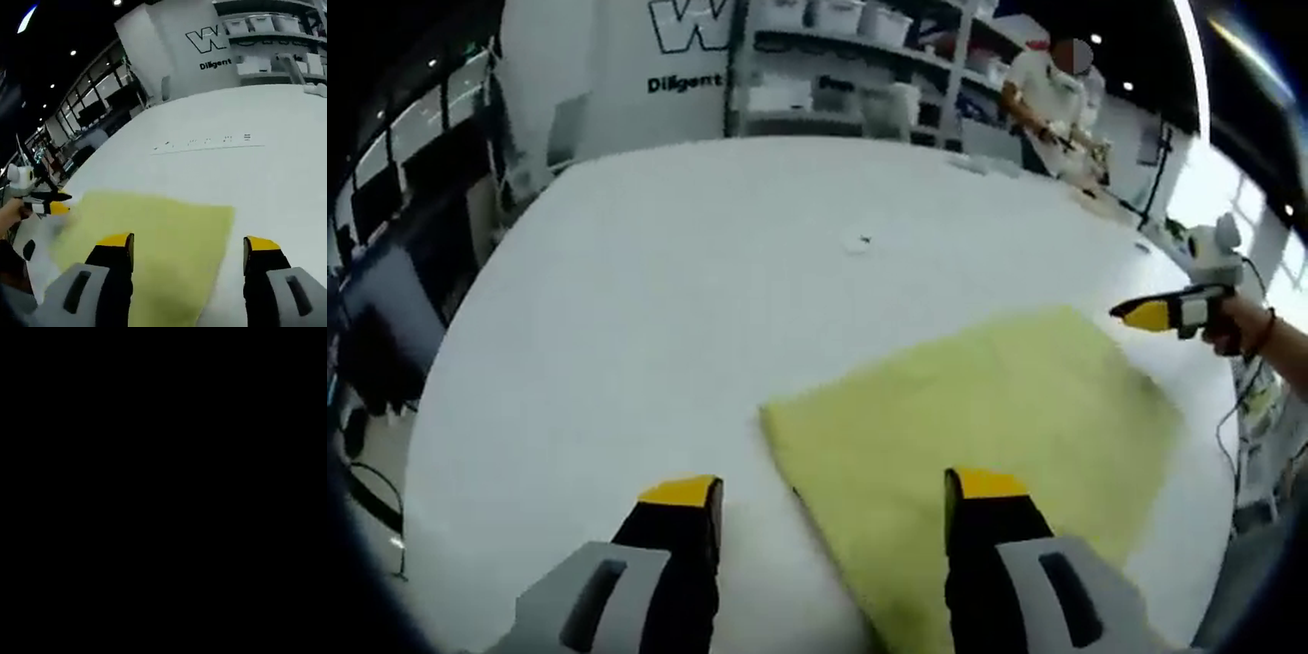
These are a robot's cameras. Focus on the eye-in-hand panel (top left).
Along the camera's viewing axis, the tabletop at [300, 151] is 6 in out.
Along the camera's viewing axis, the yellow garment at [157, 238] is 7 in out.
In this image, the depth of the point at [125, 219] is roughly 9 in.
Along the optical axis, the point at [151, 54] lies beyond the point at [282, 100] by 60 in.
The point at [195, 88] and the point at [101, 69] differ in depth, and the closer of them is the point at [195, 88].
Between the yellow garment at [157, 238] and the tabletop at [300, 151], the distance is 11 in.
